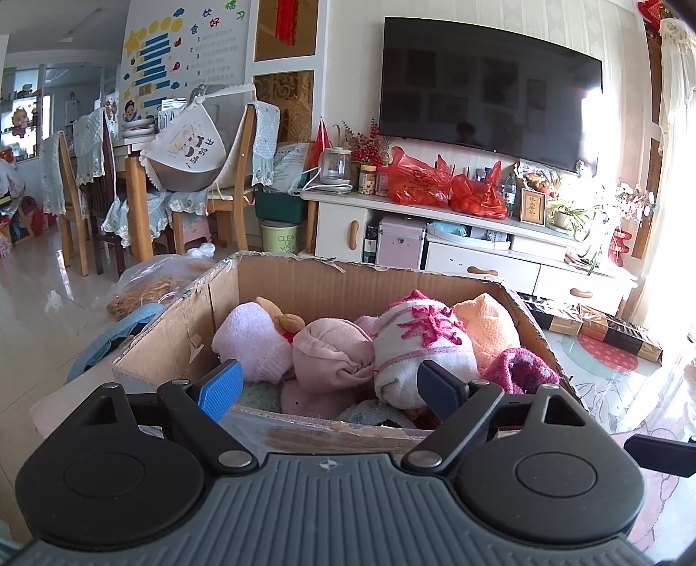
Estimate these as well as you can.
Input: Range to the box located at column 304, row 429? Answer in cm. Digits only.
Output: 15.0
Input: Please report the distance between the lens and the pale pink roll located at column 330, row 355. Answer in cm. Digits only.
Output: 21.8
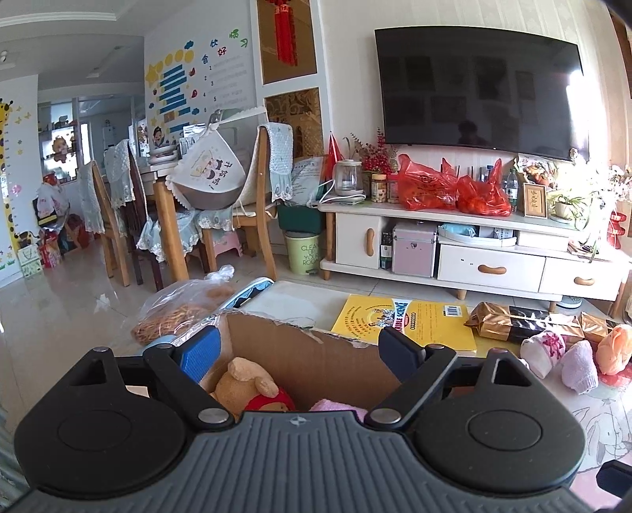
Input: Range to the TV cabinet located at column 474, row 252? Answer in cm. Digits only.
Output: 119.5
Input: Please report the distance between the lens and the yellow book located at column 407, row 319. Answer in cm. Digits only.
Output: 48.3
